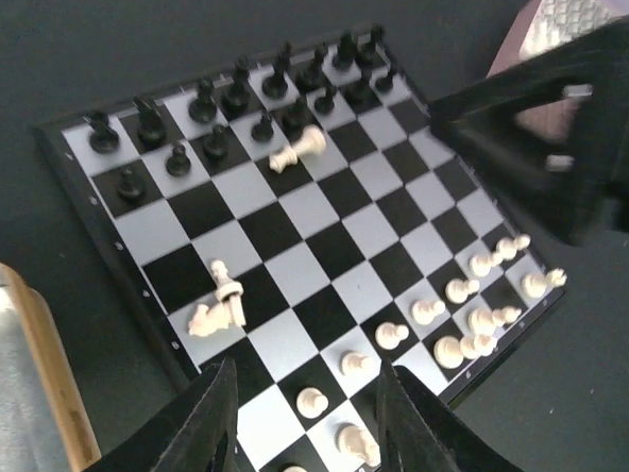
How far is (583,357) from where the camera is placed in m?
0.330

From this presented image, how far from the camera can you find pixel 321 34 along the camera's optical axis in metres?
0.366

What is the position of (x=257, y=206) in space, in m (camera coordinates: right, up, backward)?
(-0.037, 0.019, -0.269)

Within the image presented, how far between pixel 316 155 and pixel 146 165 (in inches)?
4.49

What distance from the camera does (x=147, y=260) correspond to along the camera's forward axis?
0.235 meters

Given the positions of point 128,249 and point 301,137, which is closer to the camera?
point 128,249

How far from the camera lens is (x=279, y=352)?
0.240m

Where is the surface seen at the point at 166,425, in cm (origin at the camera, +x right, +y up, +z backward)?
(-2.3, -2.9, -6.2)

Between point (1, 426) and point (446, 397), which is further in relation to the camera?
point (446, 397)

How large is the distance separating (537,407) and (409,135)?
0.735 feet

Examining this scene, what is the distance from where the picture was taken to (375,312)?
0.268 metres

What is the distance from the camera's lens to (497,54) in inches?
16.91

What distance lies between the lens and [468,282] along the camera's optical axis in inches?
10.95

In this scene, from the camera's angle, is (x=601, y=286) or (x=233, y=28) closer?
(x=233, y=28)

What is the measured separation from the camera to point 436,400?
0.237 feet

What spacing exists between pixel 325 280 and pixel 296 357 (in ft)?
0.170

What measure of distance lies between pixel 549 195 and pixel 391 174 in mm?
178
